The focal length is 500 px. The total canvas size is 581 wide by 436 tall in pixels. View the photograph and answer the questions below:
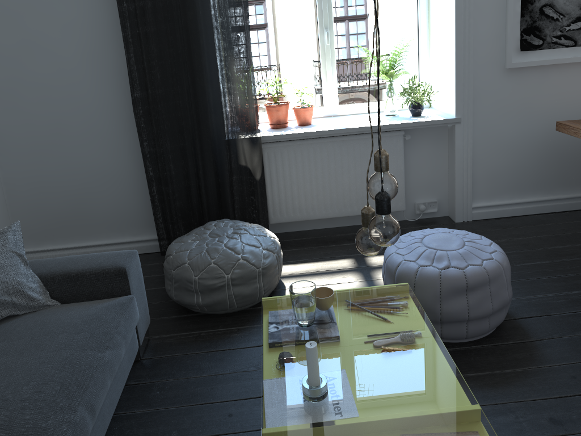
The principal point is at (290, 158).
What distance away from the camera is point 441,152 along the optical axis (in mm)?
3624

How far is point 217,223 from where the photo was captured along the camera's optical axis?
2954 mm

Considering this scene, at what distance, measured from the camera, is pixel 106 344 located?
1.87m

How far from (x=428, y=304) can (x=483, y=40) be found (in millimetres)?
1941

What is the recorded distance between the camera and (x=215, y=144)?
3.25m

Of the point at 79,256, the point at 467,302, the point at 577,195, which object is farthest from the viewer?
the point at 577,195

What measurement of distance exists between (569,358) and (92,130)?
297 centimetres

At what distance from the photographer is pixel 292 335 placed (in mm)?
11007

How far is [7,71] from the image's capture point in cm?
322

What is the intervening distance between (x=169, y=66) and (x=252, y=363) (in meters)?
1.83

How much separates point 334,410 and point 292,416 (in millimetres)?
930

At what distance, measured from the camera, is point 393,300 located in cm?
1003

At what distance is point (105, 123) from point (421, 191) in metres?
2.28

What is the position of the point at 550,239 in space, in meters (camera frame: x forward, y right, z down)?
(3.22, 1.67, 0.52)

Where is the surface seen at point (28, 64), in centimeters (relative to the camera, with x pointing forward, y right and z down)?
(321, -168, -60)

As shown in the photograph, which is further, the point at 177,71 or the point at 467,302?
the point at 177,71

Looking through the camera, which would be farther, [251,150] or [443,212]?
[443,212]

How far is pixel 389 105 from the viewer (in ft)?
12.0

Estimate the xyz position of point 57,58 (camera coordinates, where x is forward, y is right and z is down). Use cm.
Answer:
(321, -150, -64)

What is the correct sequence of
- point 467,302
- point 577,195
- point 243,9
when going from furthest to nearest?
point 577,195 → point 243,9 → point 467,302

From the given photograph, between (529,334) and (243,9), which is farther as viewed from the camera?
(243,9)

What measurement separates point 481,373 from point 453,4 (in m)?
2.26

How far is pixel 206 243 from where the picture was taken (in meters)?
2.75
